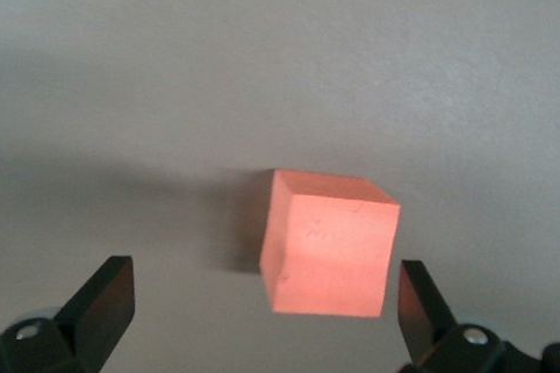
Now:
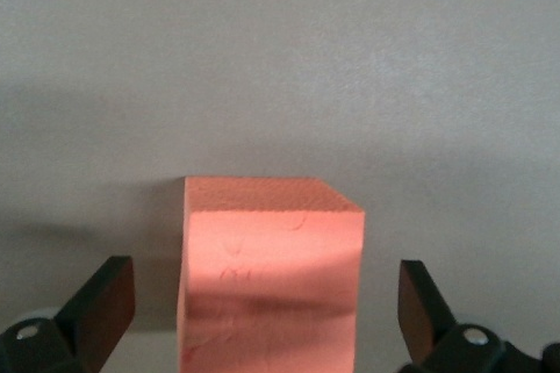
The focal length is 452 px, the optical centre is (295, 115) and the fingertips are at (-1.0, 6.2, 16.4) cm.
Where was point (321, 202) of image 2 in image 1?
[371, 196]
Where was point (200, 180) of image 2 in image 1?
[285, 173]
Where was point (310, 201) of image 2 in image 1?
[364, 194]
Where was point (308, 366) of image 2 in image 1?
[353, 300]
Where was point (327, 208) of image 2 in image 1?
[375, 200]
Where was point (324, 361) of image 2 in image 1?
[364, 298]
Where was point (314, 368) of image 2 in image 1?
[357, 303]
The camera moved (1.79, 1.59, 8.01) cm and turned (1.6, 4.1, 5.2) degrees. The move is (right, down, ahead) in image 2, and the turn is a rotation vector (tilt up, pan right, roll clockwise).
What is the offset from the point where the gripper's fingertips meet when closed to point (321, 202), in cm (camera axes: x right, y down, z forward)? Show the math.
Same point in image 1: (371, 196)
Lens distortion: small
Corrected for the turn = (371, 196) rotated by (-1.6, -4.1, -5.2) degrees = (346, 202)
Disparity in x = 346 - 321 = 25 px
Pixels from centre = 346 - 295 = 51 px
Depth = (focal length * move right - pixels from centre * move ahead) / disparity = (452 * 1.79 - 51 * 8.01) / 25 = (809.08 - 408.51) / 25 = 400.57 / 25 = 16.0 cm
Right of the camera = (x - centre x) * depth / focal length = (321 - 295) * 16.0 / 452 = 0.9 cm
Down from the camera = (y - centre y) * depth / focal length = (202 - 115) * 16.0 / 452 = 3.1 cm
Offset = (right, down, depth) - fingertips = (0.9, 3.1, 16.0) - (-1.0, 6.2, 16.4) = (1.9, -3.1, -0.4) cm
Would the fingertips close on that exact spot? no
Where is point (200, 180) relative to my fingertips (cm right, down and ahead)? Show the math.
Same point in image 1: (285, 173)
Lens distortion: small
Corrected for the turn = (285, 173) rotated by (-1.6, -4.1, -5.2) degrees = (258, 188)
Disparity in x = 258 - 200 = 58 px
Pixels from centre = 258 - 295 = -37 px
Depth = (focal length * move right - pixels from centre * move ahead) / disparity = (452 * 1.79 - (-37) * 8.01) / 58 = (809.08 - (-296.37)) / 58 = 1105.45 / 58 = 19.1 cm
Right of the camera = (x - centre x) * depth / focal length = (200 - 295) * 19.1 / 452 = -4.0 cm
Down from the camera = (y - centre y) * depth / focal length = (180 - 115) * 19.1 / 452 = 2.7 cm
Offset = (right, down, depth) - fingertips = (-4.0, 2.7, 19.1) - (-1.0, 6.2, 16.4) = (-3.0, -3.5, 2.7) cm
Would the fingertips close on that exact spot? no
